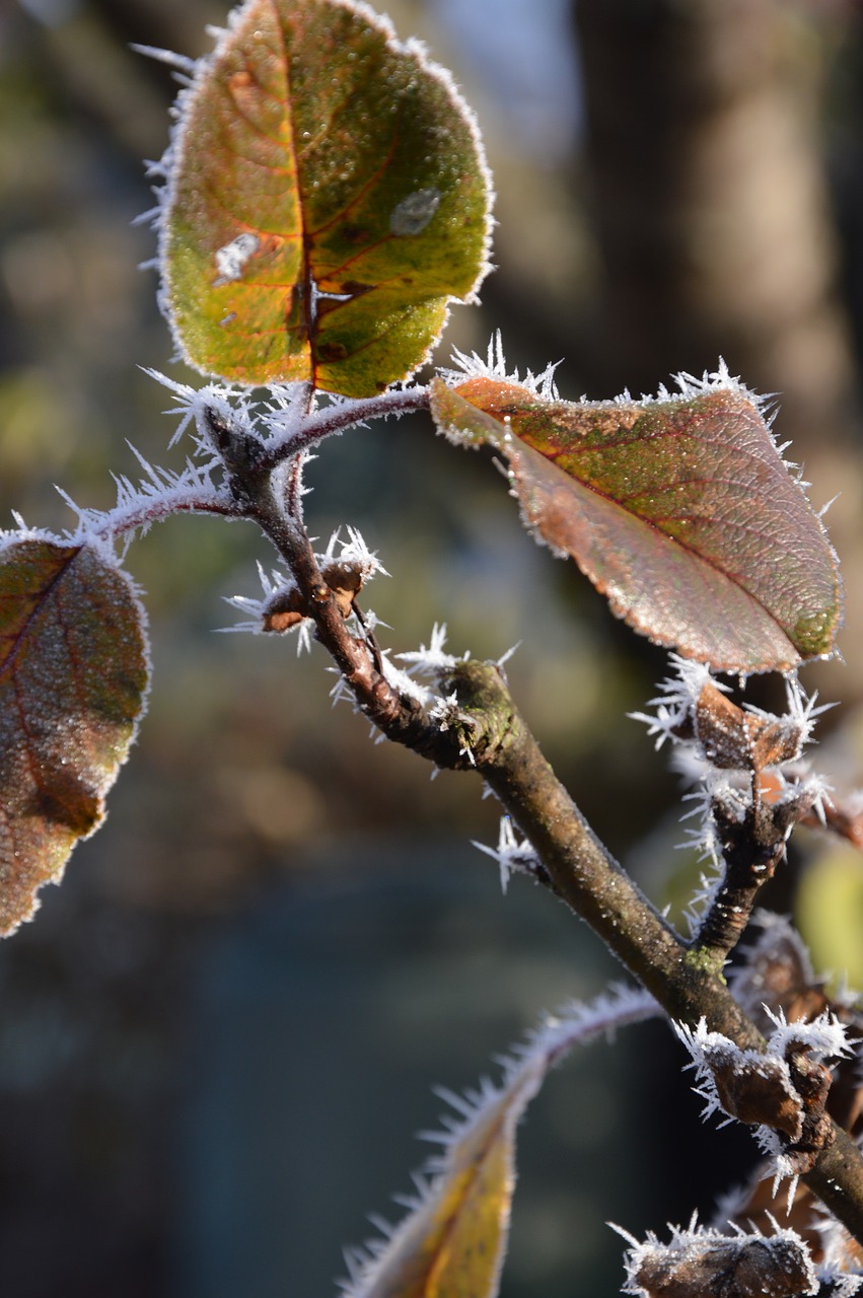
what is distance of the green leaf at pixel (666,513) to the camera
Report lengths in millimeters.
About 179 millimeters
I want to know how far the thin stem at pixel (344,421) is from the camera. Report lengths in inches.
About 7.2 inches
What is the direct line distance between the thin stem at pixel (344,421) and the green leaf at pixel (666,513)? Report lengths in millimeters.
About 36 millimeters
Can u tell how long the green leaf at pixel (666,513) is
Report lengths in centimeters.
About 4.9 centimeters
